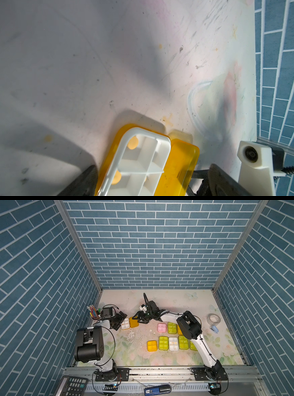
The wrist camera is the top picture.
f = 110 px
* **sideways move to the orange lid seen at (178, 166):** right: 33 mm
